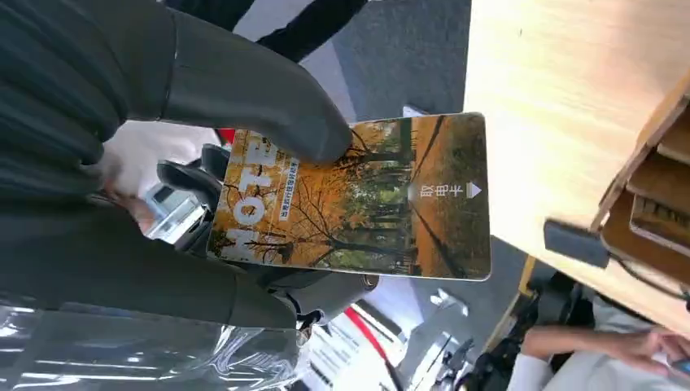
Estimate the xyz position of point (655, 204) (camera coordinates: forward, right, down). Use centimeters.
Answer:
(19.5, 17.4, 0.3)

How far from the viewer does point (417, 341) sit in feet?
10.756

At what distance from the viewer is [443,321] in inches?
130.90

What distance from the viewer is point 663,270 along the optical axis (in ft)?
0.646

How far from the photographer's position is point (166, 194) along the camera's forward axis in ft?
10.529

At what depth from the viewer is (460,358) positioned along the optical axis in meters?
1.796

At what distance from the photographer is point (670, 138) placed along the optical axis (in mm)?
183

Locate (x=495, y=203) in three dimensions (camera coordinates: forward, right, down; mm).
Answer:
(506, 217, 7)

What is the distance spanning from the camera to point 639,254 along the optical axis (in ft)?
0.667

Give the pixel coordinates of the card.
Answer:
(357, 200)

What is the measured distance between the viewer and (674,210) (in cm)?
19.0
